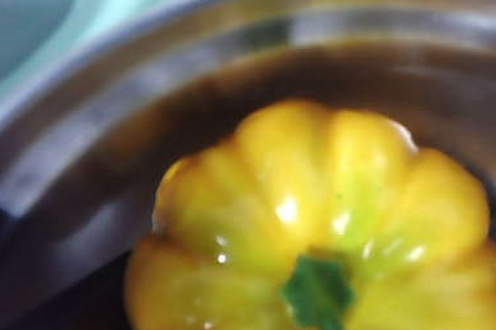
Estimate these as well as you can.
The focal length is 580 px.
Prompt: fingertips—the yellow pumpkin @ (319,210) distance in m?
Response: 0.032 m

